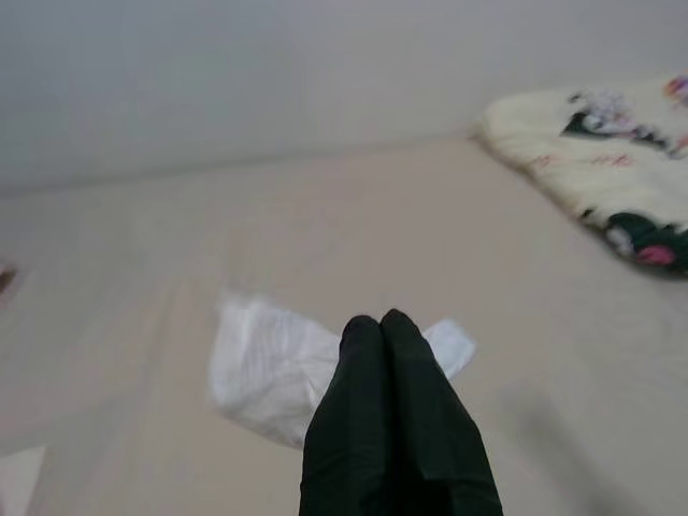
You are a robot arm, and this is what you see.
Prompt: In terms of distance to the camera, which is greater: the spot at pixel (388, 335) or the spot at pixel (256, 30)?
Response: My answer is the spot at pixel (256, 30).

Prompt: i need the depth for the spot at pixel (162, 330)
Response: It's 587mm away.

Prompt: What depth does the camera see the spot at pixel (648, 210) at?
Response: Around 582mm.

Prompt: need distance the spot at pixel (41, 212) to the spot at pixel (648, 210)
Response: approx 1077mm

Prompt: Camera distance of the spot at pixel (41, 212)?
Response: It's 888mm away.

